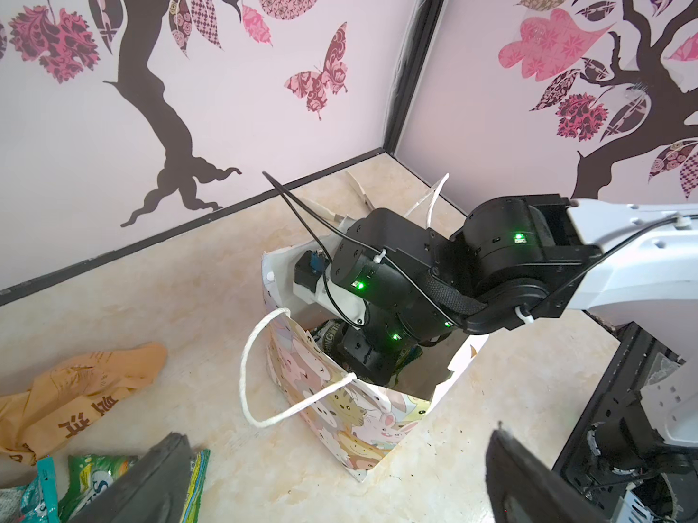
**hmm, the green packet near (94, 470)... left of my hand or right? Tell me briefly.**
Left, that's it.

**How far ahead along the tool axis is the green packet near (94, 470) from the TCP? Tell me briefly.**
The green packet near (94, 470): 18.4 centimetres.

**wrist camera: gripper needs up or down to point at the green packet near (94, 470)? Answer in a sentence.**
It's down.

